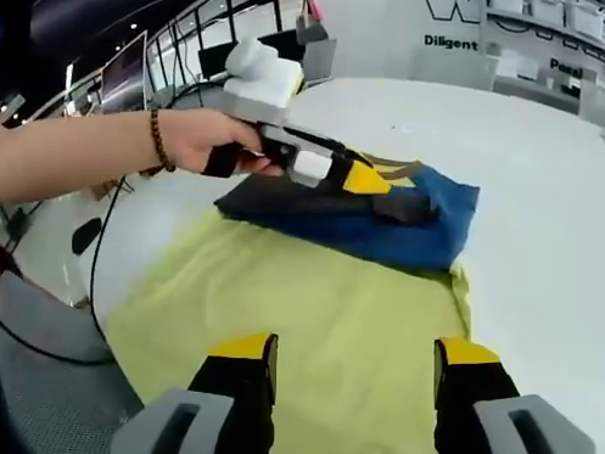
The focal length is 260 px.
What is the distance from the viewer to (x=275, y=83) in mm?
203

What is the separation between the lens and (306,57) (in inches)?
78.88

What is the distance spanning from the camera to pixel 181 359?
196 mm

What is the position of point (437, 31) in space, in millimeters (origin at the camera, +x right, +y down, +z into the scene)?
(1196, -1915, 1679)

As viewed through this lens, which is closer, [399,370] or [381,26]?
[399,370]

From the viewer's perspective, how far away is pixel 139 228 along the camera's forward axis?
38.7 centimetres

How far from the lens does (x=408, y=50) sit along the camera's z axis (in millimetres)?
1963

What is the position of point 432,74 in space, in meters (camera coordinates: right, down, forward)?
(0.610, -0.761, 0.985)

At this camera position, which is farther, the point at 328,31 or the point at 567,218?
the point at 328,31

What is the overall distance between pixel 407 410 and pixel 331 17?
3.005 meters

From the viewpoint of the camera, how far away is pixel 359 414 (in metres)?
0.139

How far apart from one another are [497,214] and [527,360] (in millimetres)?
184

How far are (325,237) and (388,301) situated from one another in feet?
0.324

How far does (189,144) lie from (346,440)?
270mm

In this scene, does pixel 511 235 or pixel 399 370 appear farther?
pixel 511 235

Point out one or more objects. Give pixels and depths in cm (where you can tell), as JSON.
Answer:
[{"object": "black cable", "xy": [93, 268]}, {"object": "yellow-green template", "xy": [311, 307], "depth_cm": 21.6}, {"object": "folded garment", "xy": [432, 228], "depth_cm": 24.3}]

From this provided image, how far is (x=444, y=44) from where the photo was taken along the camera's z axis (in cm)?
173.0

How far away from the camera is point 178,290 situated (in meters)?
0.262
